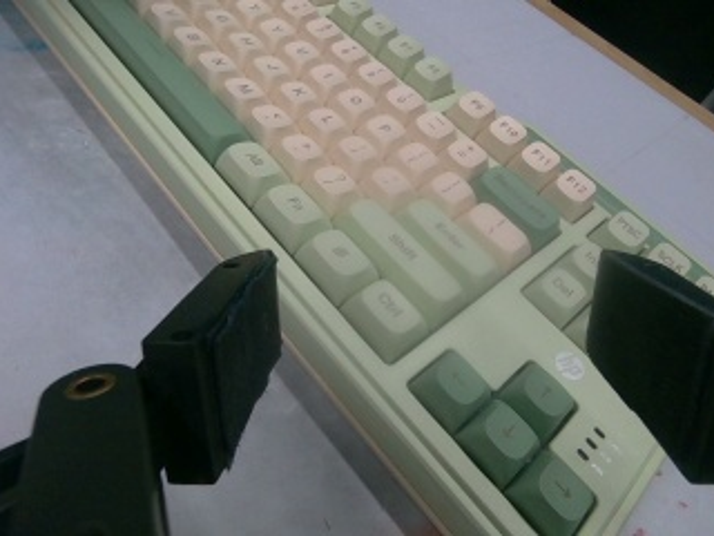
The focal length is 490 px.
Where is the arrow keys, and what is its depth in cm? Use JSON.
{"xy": [503, 412], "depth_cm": 13.3}
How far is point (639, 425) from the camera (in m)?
0.150
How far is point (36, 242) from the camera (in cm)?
15.5
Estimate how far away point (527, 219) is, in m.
0.182
